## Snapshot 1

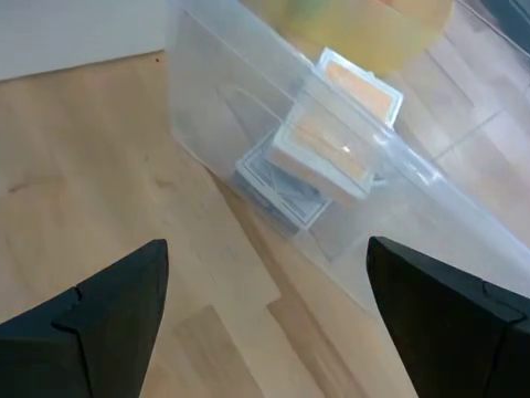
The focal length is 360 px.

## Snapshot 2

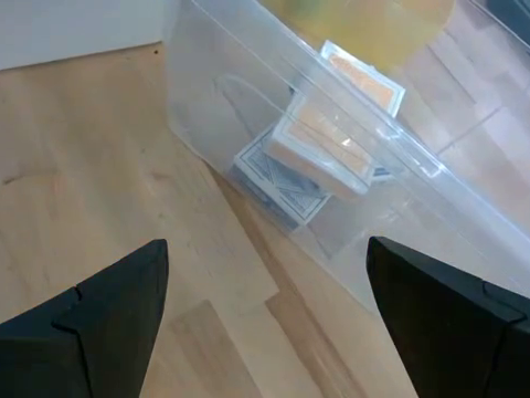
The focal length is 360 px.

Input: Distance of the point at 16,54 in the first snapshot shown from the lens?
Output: 21.9 centimetres
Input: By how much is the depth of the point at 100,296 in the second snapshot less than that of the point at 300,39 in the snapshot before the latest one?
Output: 26.5 centimetres
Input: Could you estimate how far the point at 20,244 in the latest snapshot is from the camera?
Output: 20.1 centimetres
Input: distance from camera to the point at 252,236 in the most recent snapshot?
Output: 24.7 centimetres
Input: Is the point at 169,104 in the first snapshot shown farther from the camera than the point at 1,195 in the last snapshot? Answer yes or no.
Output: yes
